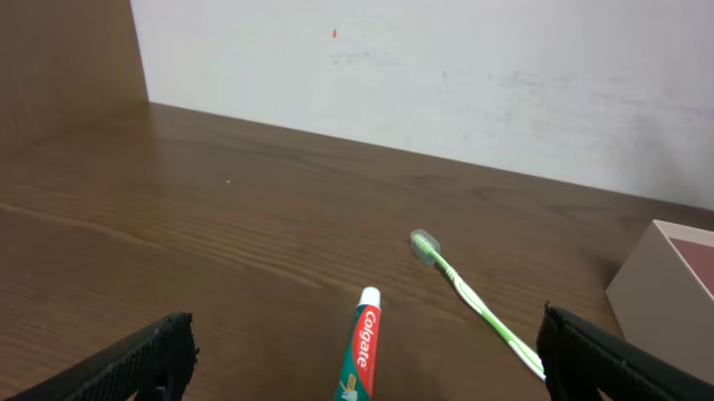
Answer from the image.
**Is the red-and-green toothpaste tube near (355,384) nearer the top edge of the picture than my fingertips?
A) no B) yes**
A)

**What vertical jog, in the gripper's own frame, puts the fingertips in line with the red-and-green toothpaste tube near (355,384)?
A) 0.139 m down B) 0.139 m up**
A)

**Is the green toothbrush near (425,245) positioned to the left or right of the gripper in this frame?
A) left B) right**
B)

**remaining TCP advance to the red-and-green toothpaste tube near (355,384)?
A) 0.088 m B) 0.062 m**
A)

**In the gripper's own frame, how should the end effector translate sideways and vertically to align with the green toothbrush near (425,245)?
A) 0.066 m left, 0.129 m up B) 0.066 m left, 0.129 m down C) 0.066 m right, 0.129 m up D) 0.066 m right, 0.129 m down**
D)

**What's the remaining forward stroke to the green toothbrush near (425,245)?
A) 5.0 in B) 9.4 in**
B)

